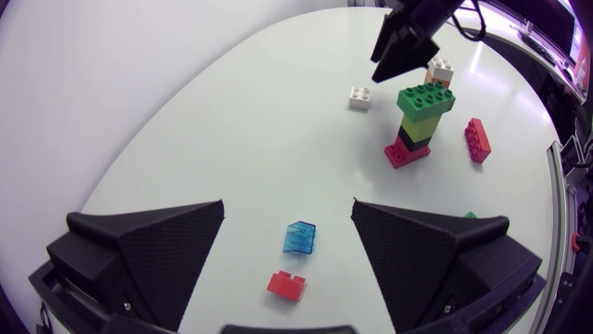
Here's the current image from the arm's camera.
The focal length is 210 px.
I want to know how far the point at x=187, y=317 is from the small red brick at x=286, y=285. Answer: 5.7 inches.
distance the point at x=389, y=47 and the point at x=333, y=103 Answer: 5.7 inches.
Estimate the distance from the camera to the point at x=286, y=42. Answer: 20.0 inches.
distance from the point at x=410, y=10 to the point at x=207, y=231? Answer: 11.3 inches.
